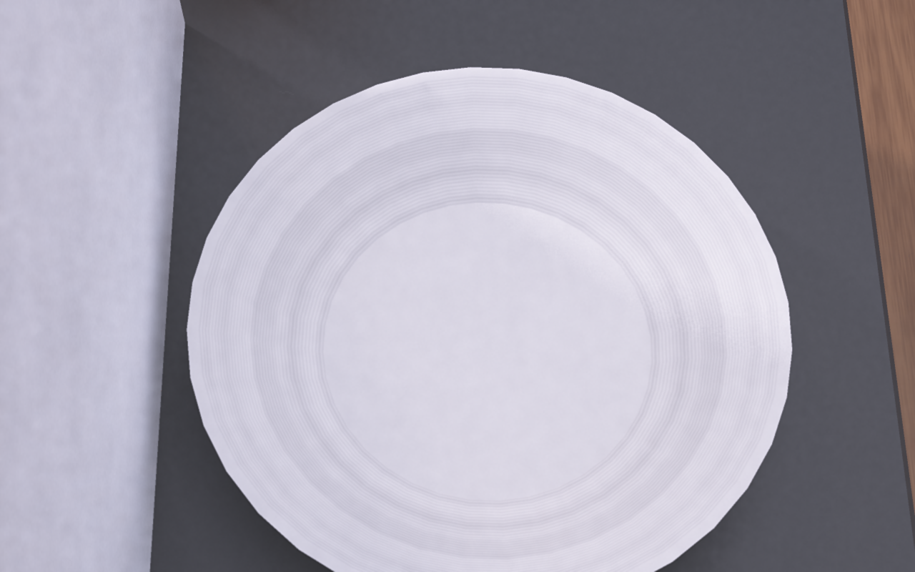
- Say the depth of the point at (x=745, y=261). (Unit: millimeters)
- It's about 427mm away.
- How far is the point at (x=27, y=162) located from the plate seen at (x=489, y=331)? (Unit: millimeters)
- That's roughly 180mm.
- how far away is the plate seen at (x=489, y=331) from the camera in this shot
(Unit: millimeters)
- The plate seen at (x=489, y=331) sits about 433mm away.
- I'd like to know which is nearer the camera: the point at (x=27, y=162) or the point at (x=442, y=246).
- The point at (x=27, y=162), by the look of it.
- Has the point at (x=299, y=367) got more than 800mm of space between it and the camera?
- Nope
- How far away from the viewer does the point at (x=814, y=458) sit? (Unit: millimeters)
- Depth: 422mm.
